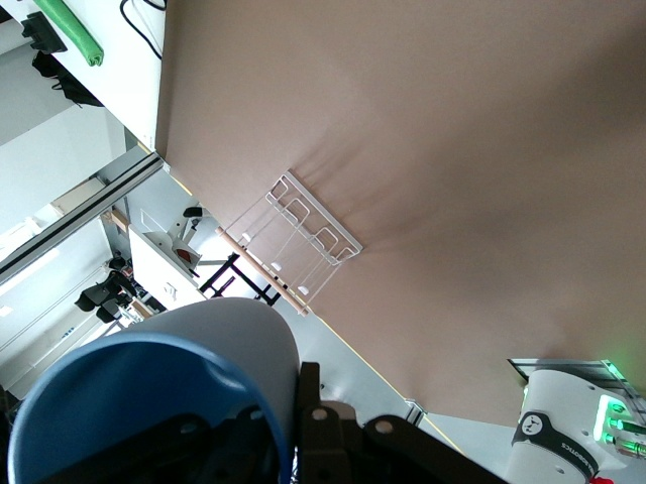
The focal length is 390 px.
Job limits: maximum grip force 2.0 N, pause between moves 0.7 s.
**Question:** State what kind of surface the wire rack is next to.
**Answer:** It is at the edge of a plain brown tabletop.

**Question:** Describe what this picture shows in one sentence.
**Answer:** A tilted view from a gripper shows a cup with a blue inside held up close, with a brown tabletop, a white wire rack at its edge, part of a white robot arm glowing green, and a room in the background.

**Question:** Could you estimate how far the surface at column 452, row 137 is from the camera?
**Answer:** 20.1 in

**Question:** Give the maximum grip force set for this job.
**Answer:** 2.0 N

